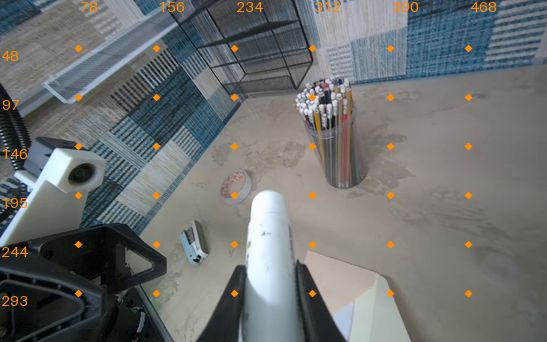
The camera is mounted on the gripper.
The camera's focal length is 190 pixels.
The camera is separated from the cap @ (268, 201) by 11.2 cm.
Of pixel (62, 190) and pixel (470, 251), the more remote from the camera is pixel (470, 251).
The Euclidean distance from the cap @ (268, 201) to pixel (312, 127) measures 21.3 cm.
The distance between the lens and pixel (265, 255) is 8.6 cm.
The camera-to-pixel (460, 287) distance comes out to 23.8 cm.
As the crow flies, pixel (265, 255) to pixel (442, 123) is 45.8 cm.
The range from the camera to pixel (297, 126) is 57.7 cm.
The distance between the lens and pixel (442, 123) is 37.4 cm.
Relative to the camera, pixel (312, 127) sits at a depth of 29.9 cm.
